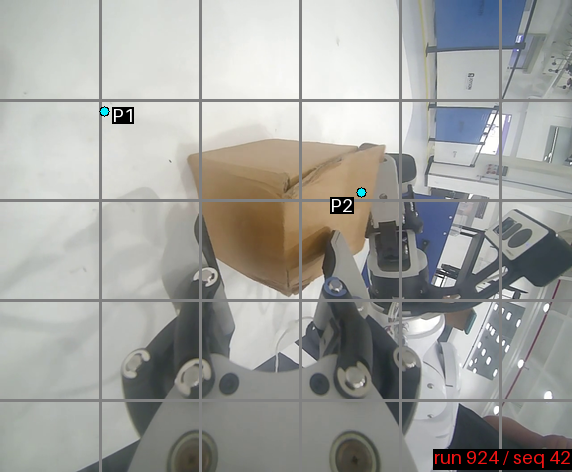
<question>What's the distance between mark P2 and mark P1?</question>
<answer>approx. 14.9 cm</answer>
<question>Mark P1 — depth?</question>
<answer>approx. 9.7 cm</answer>
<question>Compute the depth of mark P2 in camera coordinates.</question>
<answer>approx. 14.1 cm</answer>
